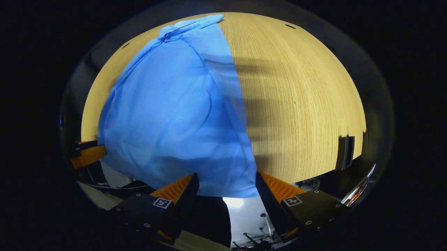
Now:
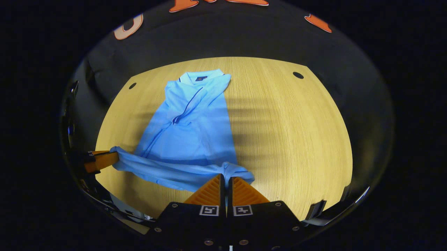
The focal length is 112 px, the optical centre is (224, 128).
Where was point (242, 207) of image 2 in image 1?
on the gripper
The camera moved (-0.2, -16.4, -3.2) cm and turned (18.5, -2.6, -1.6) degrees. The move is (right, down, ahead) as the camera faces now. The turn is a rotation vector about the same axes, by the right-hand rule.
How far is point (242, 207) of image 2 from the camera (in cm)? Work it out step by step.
In image 1: it moves with the camera, so can't triangulate
Estimated depth ≈ 6.5 cm
